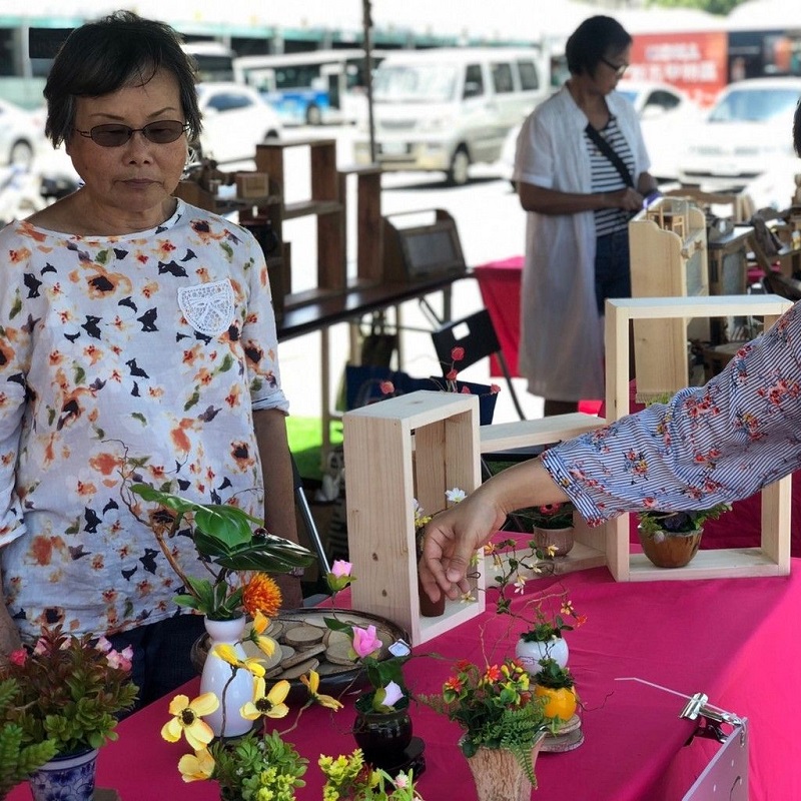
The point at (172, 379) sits 246 cm from the camera.
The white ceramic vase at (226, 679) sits 205 cm from the camera.
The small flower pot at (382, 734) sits 200 cm from the camera.
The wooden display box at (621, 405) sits 261 cm from the camera.
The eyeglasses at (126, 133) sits 247 cm from the camera.
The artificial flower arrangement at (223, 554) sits 201 cm from the camera.
